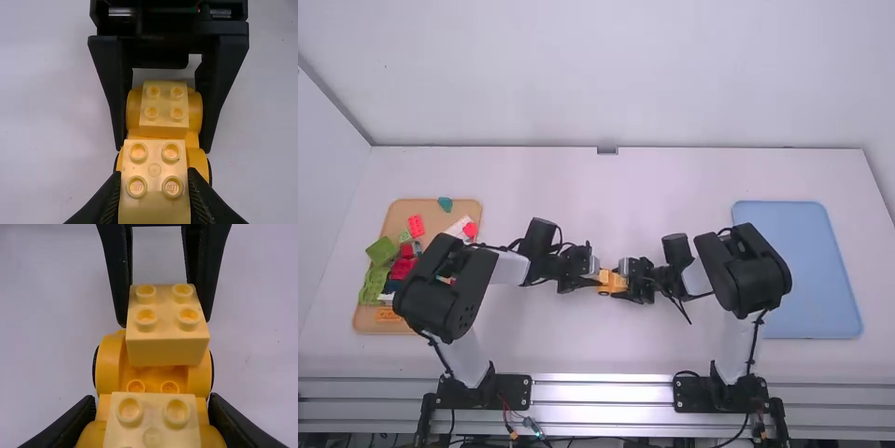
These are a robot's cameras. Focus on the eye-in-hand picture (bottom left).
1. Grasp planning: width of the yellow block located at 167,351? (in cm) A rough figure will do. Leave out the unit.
3
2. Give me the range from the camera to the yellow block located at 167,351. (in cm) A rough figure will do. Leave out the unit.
7
